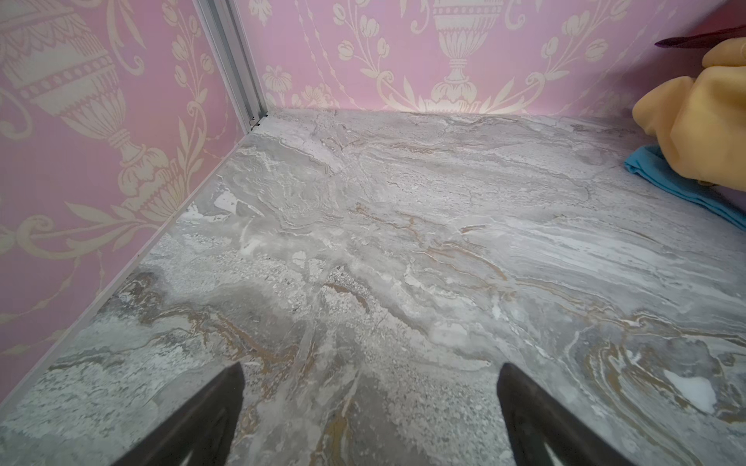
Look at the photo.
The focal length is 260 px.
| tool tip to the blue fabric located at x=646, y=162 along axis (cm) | 19.1 |
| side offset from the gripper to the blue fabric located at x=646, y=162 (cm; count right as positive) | 27.3 |
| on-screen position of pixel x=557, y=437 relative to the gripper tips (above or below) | below |
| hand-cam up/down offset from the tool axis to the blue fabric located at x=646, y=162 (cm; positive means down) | -2.8 |
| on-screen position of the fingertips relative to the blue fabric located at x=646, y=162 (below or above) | below |
